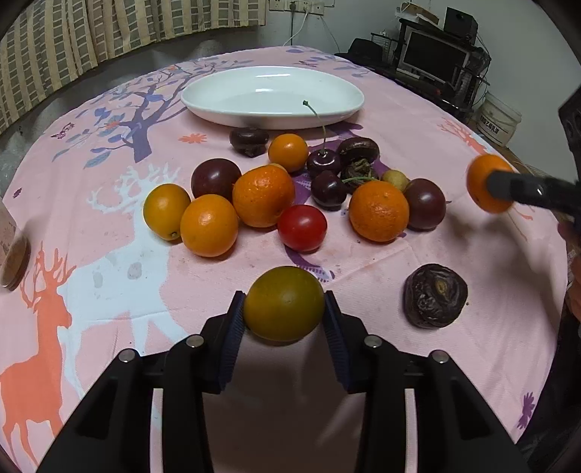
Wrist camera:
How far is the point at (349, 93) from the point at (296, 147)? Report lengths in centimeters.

Taking depth into account, the point at (349, 93) and the point at (296, 147) are 20.6 centimetres apart.

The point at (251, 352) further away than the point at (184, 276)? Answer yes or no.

No.

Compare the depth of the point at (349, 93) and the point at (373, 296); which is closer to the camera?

Checking the point at (349, 93) against the point at (373, 296), the one with less depth is the point at (373, 296).

